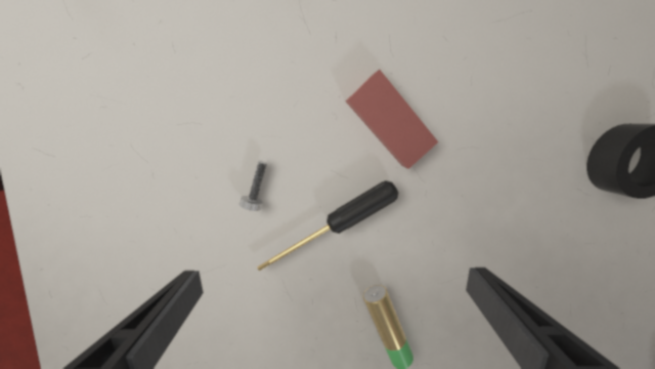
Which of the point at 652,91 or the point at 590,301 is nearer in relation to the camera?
the point at 652,91

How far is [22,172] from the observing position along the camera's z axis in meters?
0.16

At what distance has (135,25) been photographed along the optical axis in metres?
0.15

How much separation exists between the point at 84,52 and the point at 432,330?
0.995ft

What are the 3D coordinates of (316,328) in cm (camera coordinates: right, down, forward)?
(-0.8, 11.3, 20.7)

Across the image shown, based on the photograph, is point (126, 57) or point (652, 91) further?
point (652, 91)

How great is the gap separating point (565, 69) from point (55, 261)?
0.36 meters

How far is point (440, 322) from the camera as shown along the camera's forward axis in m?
0.21

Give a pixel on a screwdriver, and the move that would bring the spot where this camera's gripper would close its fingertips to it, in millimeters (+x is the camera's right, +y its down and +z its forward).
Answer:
(348, 215), offset (11, -17, 67)

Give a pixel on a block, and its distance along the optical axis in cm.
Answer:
[391, 120], 15.9 cm

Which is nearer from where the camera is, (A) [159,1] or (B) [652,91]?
(A) [159,1]

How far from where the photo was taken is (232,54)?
15.6 centimetres

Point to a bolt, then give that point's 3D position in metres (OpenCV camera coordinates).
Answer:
(253,198), at (-0.047, 0.009, 0.168)

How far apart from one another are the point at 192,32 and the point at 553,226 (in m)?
0.28

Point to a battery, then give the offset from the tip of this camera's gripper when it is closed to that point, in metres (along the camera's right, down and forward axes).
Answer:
[388, 326], offset (0.041, 0.064, 0.087)

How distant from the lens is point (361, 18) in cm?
15.6

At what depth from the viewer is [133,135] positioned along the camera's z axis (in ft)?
0.53

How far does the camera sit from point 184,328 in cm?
19.8

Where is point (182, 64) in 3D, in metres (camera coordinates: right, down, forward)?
(-0.085, -0.071, 0.155)

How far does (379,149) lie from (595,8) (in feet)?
0.52

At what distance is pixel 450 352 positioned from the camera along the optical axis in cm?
22.2
